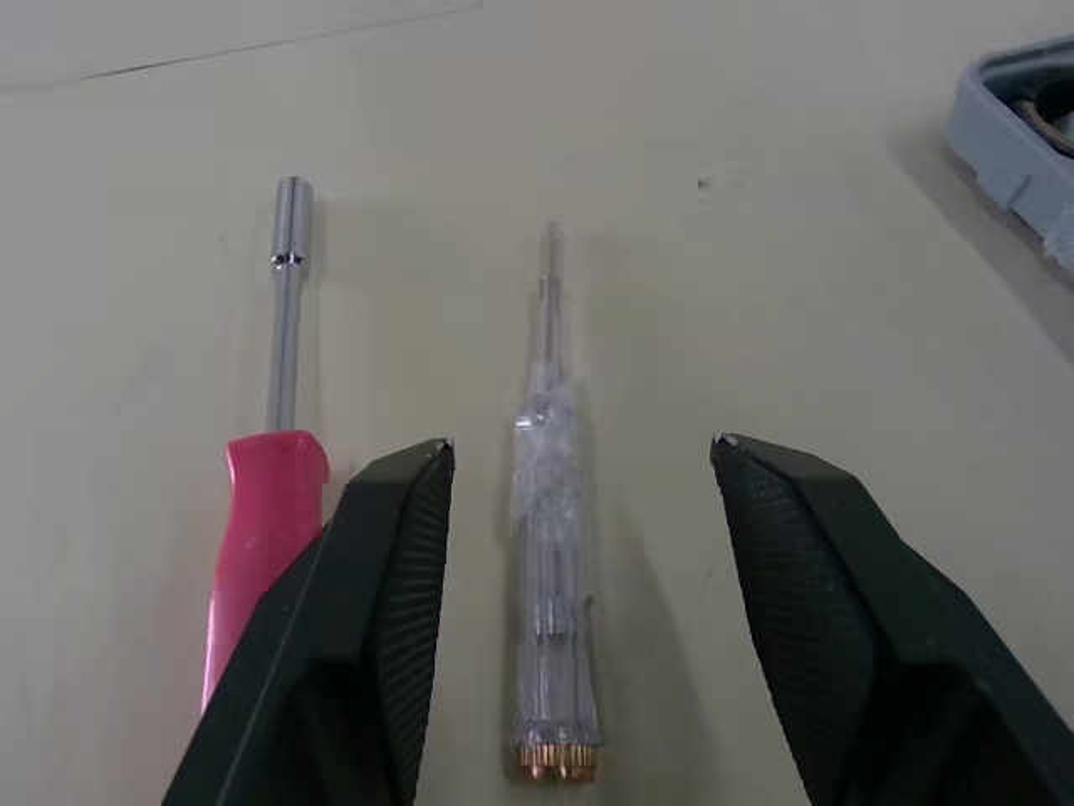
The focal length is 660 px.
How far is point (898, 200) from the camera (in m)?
0.171
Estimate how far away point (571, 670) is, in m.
0.112
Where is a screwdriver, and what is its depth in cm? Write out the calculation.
Position in the image: (277, 465)
Edges: (236, 441), (323, 451)
Apparent span = sqrt((323 - 236)**2 + (451 - 441)**2) = 88 px
Physical span ~ 1.6 cm
Depth = focal length * physical span / apparent span = 660 * 1.6 / 88 = 12.0 cm
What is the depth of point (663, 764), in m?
0.104
